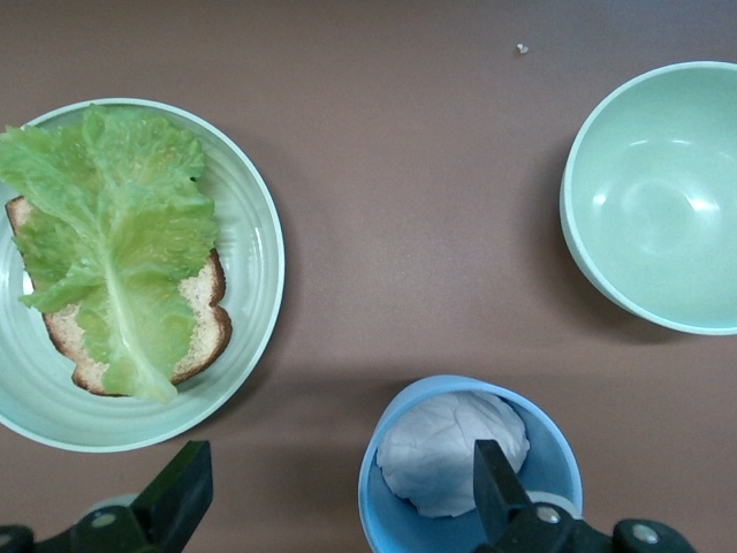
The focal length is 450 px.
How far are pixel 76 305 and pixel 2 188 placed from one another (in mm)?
87

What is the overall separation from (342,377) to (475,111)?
183 millimetres

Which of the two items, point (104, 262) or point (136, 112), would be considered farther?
point (136, 112)

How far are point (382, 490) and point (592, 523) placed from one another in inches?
5.44

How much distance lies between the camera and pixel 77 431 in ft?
0.812

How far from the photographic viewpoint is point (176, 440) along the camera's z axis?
0.866 ft

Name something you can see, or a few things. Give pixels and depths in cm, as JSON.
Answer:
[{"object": "green plate", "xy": [259, 249], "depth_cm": 26.4}, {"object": "green bowl", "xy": [655, 197], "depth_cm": 25.7}]

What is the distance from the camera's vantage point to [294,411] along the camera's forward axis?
0.264m

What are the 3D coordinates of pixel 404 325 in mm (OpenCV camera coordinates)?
(19, 26, 267)

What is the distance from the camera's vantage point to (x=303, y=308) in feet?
0.885

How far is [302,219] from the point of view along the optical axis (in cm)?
27.5

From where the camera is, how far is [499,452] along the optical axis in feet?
0.450

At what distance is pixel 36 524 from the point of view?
0.262m

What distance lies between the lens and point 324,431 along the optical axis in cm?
26.2

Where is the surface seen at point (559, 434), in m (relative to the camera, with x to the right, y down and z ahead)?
(0.070, 0.057, 0.166)

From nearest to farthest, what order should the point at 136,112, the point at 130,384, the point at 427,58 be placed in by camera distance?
the point at 130,384
the point at 136,112
the point at 427,58

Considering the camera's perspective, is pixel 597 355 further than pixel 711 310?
Yes
